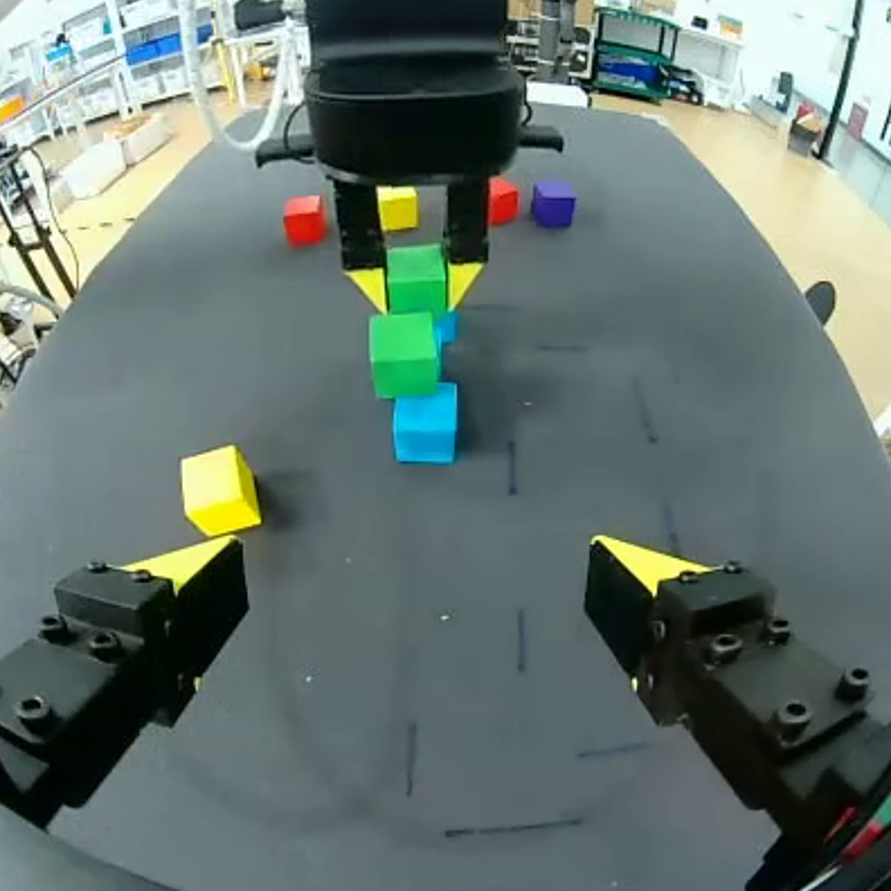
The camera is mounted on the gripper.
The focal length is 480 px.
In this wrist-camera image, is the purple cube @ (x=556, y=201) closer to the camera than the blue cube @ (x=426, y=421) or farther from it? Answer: farther
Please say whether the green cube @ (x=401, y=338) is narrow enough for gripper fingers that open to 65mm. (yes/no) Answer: yes
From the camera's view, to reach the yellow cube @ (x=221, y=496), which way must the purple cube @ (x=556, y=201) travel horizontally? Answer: left
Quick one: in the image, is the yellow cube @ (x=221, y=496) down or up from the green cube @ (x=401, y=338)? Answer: down
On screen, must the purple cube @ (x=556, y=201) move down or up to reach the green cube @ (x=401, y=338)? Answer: down
